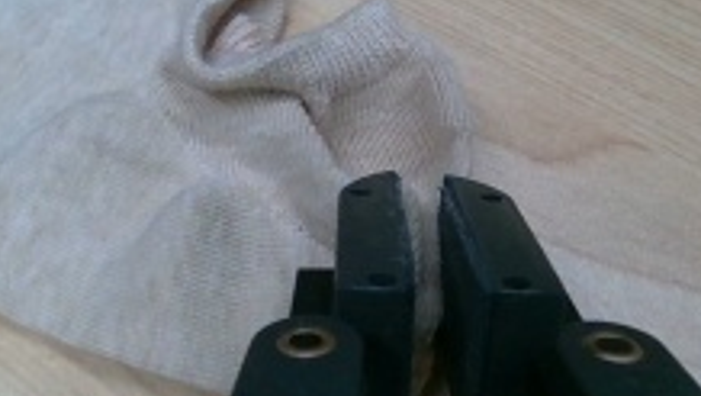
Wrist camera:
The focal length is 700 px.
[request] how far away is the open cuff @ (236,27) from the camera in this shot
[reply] 12.9 cm from the camera.
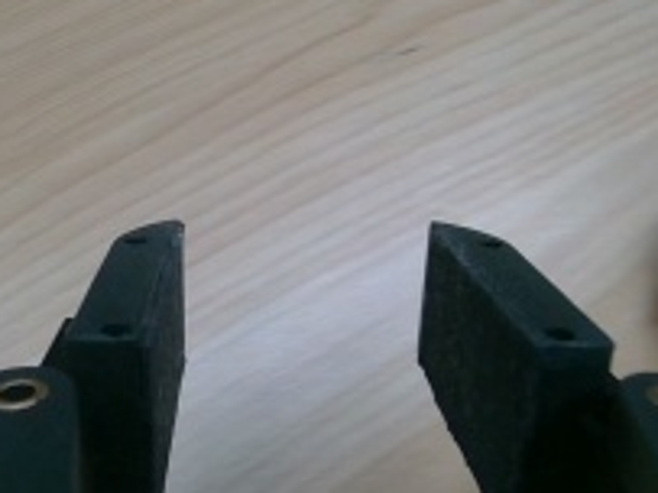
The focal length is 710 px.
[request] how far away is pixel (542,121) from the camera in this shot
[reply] 21.4 cm from the camera.
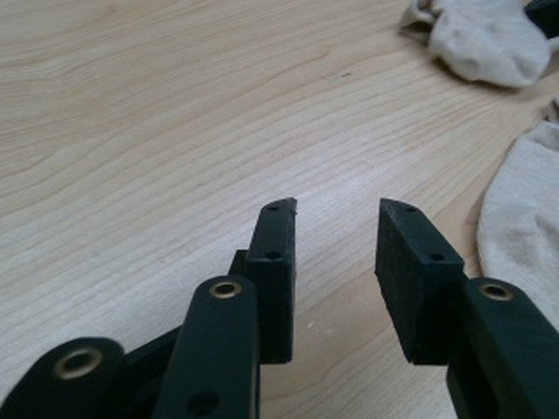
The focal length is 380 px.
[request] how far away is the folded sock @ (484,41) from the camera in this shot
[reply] 22.2 cm from the camera.
